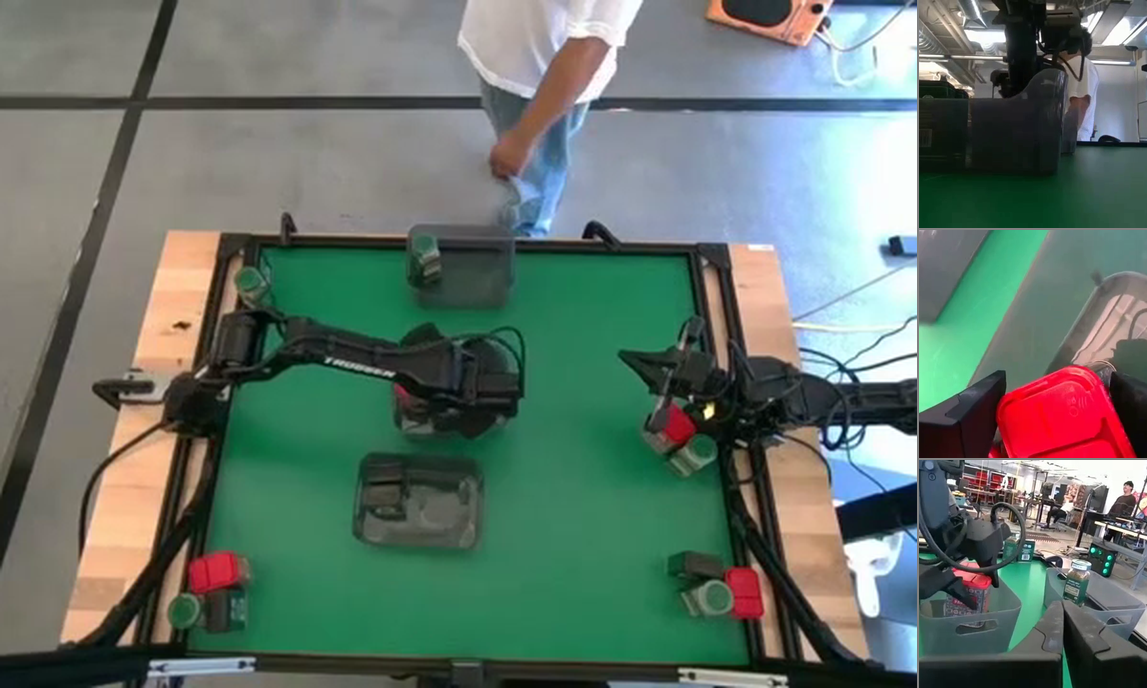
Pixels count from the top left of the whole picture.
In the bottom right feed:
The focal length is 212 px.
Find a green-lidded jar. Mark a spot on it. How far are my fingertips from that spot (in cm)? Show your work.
Where the fingertips would meet: pixel (1059, 612), depth ≈ 10.9 cm
Green-lidded jar: pixel (1077, 581), depth ≈ 48.3 cm
Forward = object depth - fingertip depth = 48.3 - 10.9 = 37.4 cm
Right of the fingertips ≈ 7.9 cm
Down from the fingertips ≈ -0.6 cm
Distance = √(forward² + right² + down²) = √(37.4² + 7.9² + (-0.6)²) = 38.2 cm
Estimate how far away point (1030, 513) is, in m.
4.574
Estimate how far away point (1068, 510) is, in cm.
438.2
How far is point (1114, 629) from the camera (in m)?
0.381
